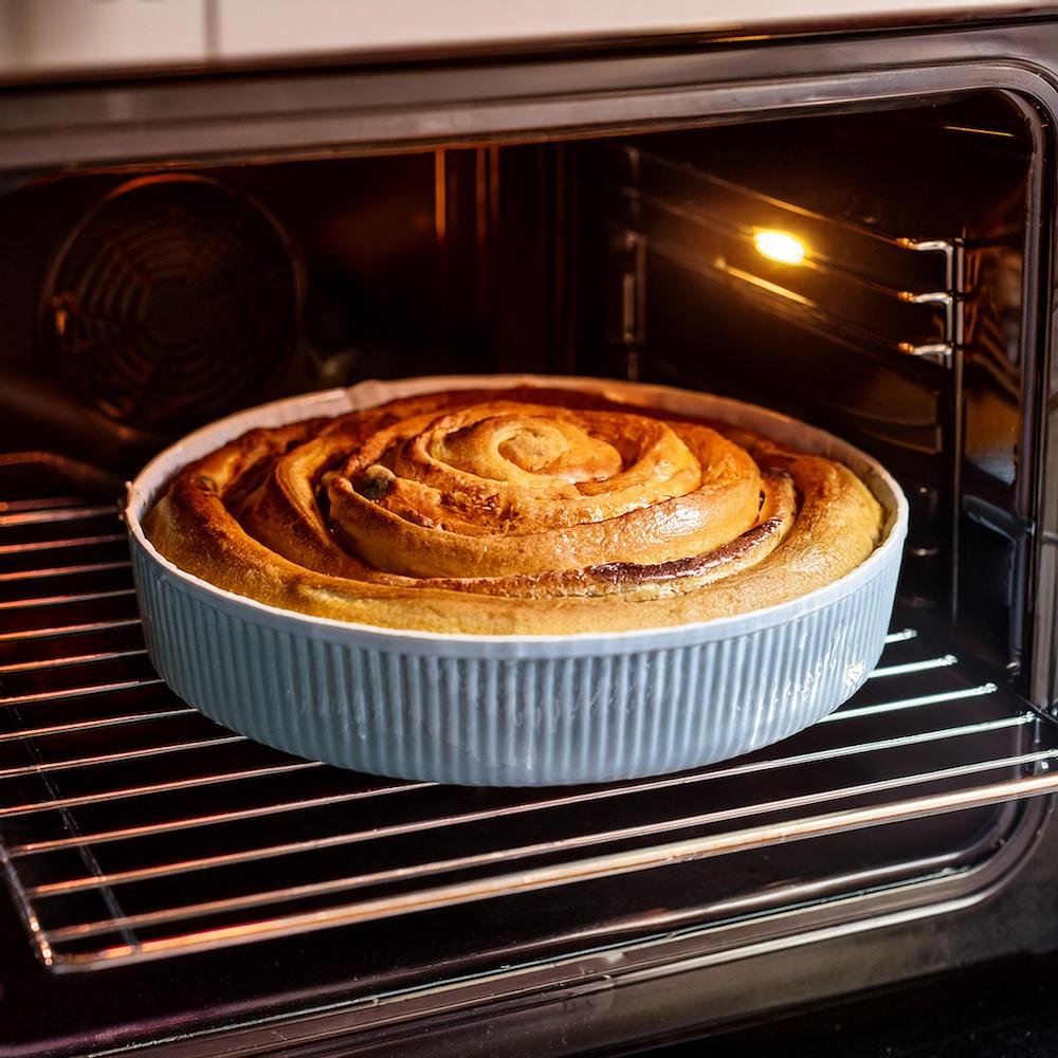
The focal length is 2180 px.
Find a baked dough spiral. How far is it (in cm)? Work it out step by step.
Location: (515, 514)
Edge pixels: (150, 514), (880, 520)
Apparent size = √((880 - 150)² + (520 - 514)²) = 730 px
Actual size ≈ 31.9 cm
Distance from the camera = focal length · actual size / apparent size = 2180 · 31.9 / 730 = 95.3 cm
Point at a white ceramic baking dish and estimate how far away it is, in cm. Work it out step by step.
Location: (516, 677)
Edge pixels: (151, 645), (881, 645)
Apparent size = 881 - 151 = 730 px
Actual size ≈ 29.9 cm
Distance from the camera = focal length · actual size / apparent size = 2180 · 29.9 / 730 = 89.3 cm
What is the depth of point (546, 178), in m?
1.186
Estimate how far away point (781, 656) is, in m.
0.898
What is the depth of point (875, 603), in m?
0.942
